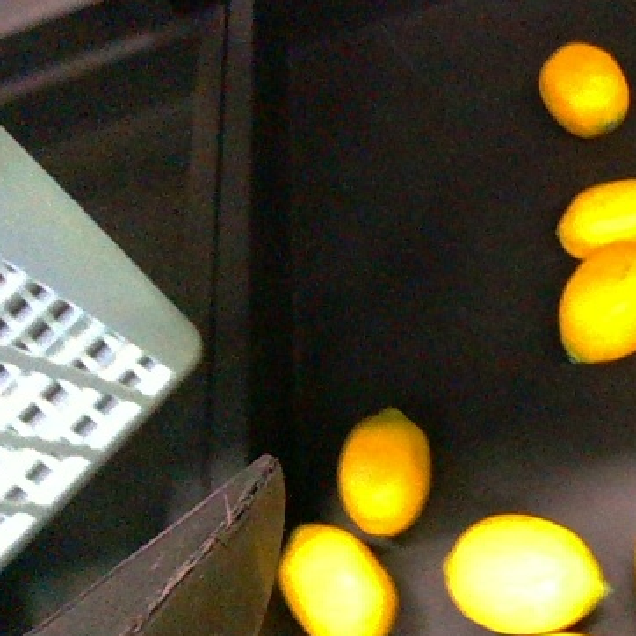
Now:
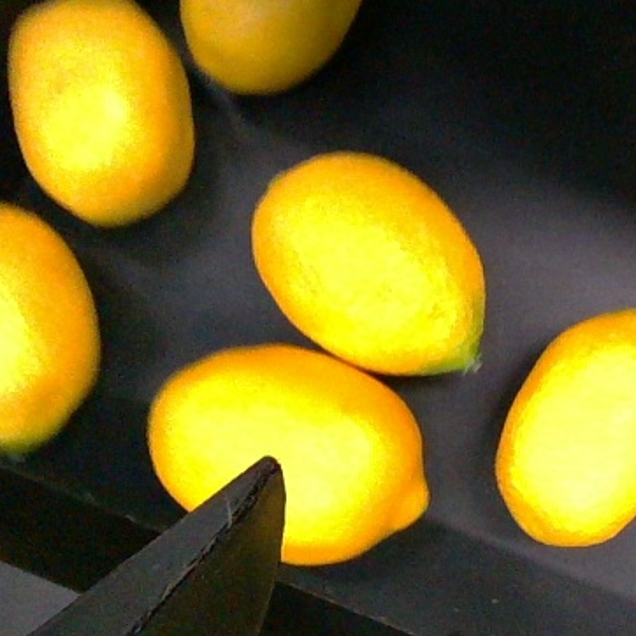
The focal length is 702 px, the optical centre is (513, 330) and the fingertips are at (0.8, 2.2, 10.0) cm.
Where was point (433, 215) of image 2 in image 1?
[535, 525]
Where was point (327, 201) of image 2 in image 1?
[482, 555]
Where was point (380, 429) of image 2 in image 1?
out of view
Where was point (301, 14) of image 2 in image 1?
[407, 473]
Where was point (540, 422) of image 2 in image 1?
out of view
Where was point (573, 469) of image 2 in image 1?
out of view
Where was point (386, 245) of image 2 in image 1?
[525, 556]
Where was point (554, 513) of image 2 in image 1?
out of view
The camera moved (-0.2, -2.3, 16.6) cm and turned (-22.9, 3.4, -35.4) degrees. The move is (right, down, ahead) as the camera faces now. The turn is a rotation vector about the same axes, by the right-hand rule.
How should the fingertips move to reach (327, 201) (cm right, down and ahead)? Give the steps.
Match in image 1: (482, 555)
Lens distortion: small
Without the rotation = (482, 555) rotated by (22.9, -3.4, 35.4) degrees = (406, 215)
Disparity in x = 406 − 327 = 79 px
Pixels from centre = 406 − 513 = -107 px
Depth = (focal length × move right − pixels from centre × move ahead) ÷ disparity = (702 × (-0.2) − (-107) × 16.6) ÷ 79 = (-140.4 − (-1776.2)) ÷ 79 = 1635.8 ÷ 79 = 20.7 cm
Right of the camera = (x − centre x) × depth ÷ focal length = (327 − 513) × 20.7 ÷ 702 = -5.5 cm
Down from the camera = (y − centre y) × depth ÷ focal length = (201 − 330) × 20.7 ÷ 702 = -3.8 cm
From the fingertips = (right, down, depth) − fingertips = (-5.5, -3.8, 20.7) − (0.8, 2.2, 10.0) = (-6.3, -6.0, 10.7) cm
If I closed now, would that point be between the fingertips? no
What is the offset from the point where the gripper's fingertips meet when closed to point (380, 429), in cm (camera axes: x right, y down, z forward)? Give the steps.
Match in image 1: out of view, so can't triangulate
Depth by eye ≈ 21.2 cm
Right of the camera = (x − centre x) × depth ÷ focal length = (380 − 513) × 21.2 ÷ 702 = -4.0 cm
Down from the camera = (y − centre y) × depth ÷ focal length = (429 − 330) × 21.2 ÷ 702 = 3.0 cm
From the fingertips = (right, down, depth) − fingertips = (-4.0, 3.0, 21.2) − (0.8, 2.2, 10.0) = (-4.8, 0.8, 11.2) cm
If I closed now, would that point be between the fingertips? no
